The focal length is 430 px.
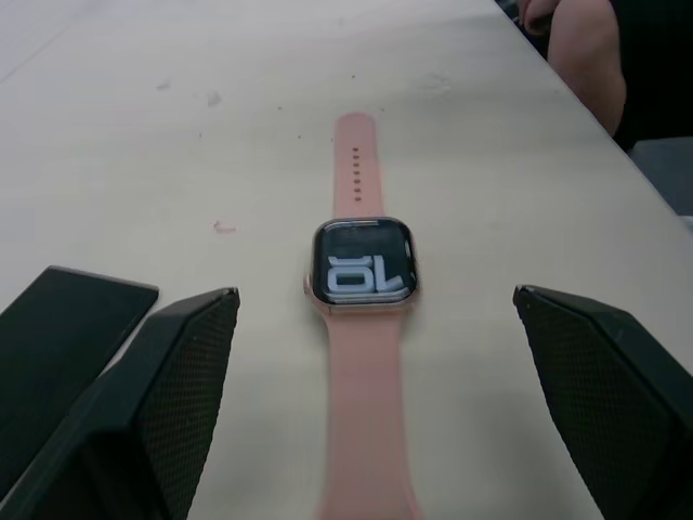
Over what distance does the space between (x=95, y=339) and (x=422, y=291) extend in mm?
120

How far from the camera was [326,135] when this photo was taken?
243mm

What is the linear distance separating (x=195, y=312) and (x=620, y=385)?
0.072 m

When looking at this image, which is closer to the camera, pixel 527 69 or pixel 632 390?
pixel 632 390

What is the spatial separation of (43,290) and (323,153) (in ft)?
0.474

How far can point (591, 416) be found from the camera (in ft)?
0.247

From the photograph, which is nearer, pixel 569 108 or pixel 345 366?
pixel 345 366

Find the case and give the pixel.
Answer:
(70, 352)

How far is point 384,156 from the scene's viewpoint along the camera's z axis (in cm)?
21.8

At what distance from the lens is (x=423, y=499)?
10.1 cm

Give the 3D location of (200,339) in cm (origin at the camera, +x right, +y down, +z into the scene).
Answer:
(-2.6, 1.4, 7.6)

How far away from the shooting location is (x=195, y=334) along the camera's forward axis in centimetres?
7.4

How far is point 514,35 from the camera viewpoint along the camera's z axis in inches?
13.42

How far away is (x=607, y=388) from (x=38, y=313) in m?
0.193

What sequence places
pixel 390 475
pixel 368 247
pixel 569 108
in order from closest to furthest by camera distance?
pixel 390 475 → pixel 368 247 → pixel 569 108

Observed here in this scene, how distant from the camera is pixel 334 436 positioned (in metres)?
0.116

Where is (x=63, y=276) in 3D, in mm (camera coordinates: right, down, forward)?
(-122, 7, 181)

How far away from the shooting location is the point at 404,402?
119 millimetres
